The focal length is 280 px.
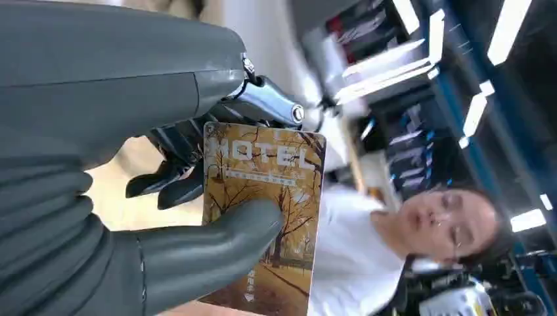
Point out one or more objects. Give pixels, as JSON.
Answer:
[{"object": "card", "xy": [265, 191]}]

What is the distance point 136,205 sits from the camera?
1.308 feet
